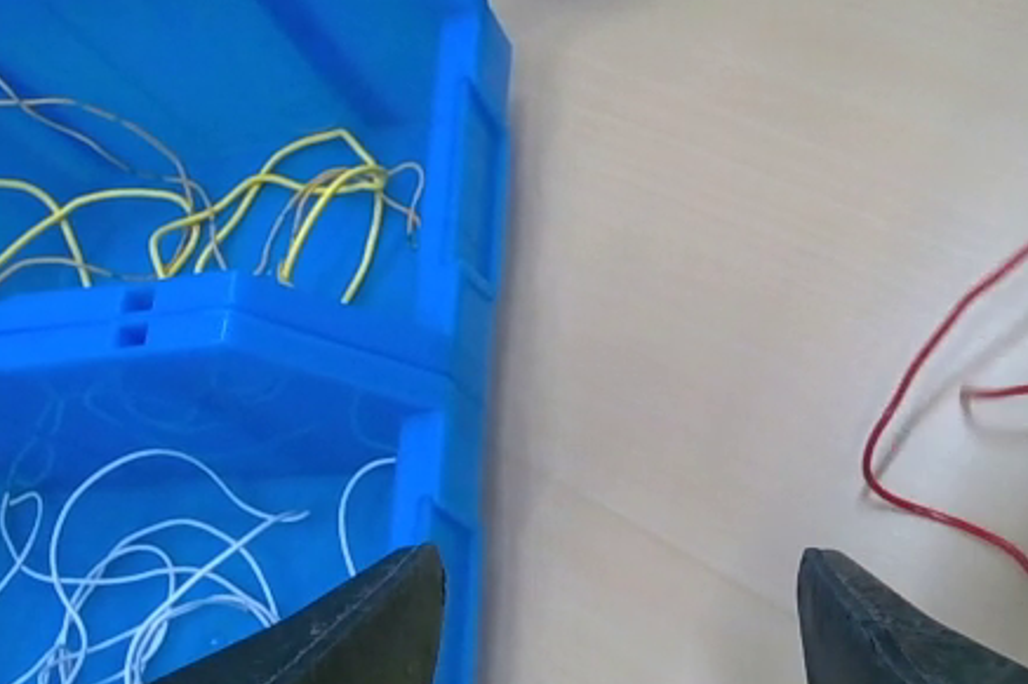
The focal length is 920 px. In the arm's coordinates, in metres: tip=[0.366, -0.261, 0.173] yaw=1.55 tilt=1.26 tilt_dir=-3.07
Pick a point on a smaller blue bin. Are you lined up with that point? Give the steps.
Smaller blue bin: pixel (283, 410)
Where the gripper would land if lowered vertically: (767, 680)
Offset right in the picture ≈ -0.137 m
Offset up in the picture ≈ 0.078 m
Picture right, in the arm's axes = (cos(yaw), sin(yaw)) = (cos(1.55), sin(1.55)) = (0.021, 1.000)
Picture up, in the arm's axes = (-sin(yaw), cos(yaw)) = (-1.000, 0.021)
Move = offset right · picture right + offset up · picture up = -0.137 · (0.021, 1.000) + 0.078 · (-1.000, 0.021) = (-0.081, -0.135) m
New position = tip + move = (0.366, -0.261) + (-0.081, -0.135) = (0.285, -0.396) m
Distance to move = √((-0.081)² + (-0.135)²) = 0.157 m
Lined up (within 0.02 m)? 0.157 ≥ 0.02, so no
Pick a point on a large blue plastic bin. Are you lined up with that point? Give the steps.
Large blue plastic bin: pixel (252, 17)
Where the gripper would land if lowered vertically: (767, 680)
Offset right in the picture ≈ -0.162 m
Offset up in the picture ≈ 0.229 m
Picture right, in the arm's axes = (cos(yaw), sin(yaw)) = (cos(1.55), sin(1.55)) = (0.021, 1.000)
Picture up, in the arm's axes = (-sin(yaw), cos(yaw)) = (-1.000, 0.021)
Move = offset right · picture right + offset up · picture up = -0.162 · (0.021, 1.000) + 0.229 · (-1.000, 0.021) = (-0.232, -0.157) m
New position = tip + move = (0.366, -0.261) + (-0.232, -0.157) = (0.134, -0.418) m
Distance to move = √((-0.232)² + (-0.157)²) = 0.280 m
Lined up (within 0.02 m)? 0.280 ≥ 0.02, so no
